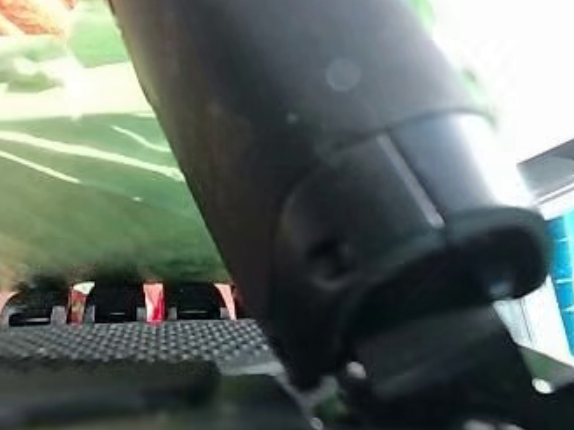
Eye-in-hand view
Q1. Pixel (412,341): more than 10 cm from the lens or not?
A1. no

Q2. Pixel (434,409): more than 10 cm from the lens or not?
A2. no

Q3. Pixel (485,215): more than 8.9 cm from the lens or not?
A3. no

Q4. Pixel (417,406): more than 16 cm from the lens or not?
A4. no

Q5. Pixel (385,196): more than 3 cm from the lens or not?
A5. yes

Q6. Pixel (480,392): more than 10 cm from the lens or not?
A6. no

